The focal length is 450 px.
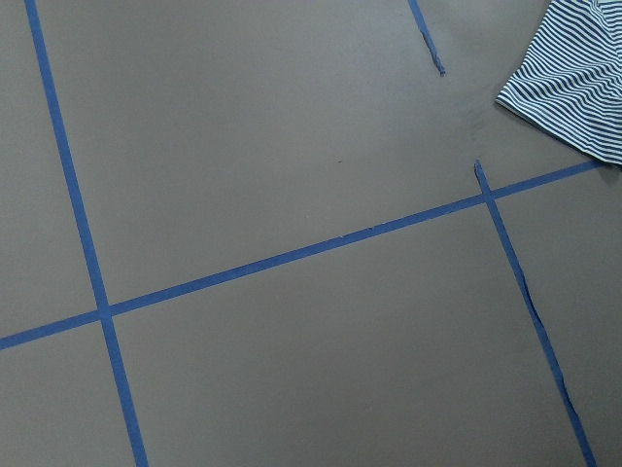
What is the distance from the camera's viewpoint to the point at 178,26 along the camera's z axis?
0.48 meters

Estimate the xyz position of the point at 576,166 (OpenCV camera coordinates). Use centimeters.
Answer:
(29.8, -7.8, 50.7)

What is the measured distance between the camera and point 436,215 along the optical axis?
476 millimetres

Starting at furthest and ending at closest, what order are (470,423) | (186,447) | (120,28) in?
(120,28) > (470,423) > (186,447)

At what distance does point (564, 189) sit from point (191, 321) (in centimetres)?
42.1

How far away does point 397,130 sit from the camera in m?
0.49

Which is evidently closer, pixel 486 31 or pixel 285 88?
pixel 285 88

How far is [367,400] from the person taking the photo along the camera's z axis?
43.2 centimetres

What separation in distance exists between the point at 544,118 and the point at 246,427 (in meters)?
0.46

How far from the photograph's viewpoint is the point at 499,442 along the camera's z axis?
44.0 centimetres

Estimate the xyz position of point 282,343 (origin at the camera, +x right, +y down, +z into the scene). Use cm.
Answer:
(-2.8, 10.3, 43.2)

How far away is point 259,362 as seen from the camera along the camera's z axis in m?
0.43

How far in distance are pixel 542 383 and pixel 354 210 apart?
25.9 cm

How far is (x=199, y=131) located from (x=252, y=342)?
0.22m

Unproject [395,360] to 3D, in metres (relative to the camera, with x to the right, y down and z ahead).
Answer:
(0.082, 0.122, 0.442)

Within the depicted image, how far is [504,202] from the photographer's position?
1.601ft

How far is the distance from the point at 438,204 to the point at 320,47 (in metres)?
0.21

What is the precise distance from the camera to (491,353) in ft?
1.50

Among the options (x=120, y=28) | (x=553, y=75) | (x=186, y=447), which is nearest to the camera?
(x=186, y=447)

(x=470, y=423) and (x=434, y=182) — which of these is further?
(x=434, y=182)

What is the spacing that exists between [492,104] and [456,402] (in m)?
0.32

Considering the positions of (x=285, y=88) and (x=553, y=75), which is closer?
(x=285, y=88)

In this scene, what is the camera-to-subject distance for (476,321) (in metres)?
0.46
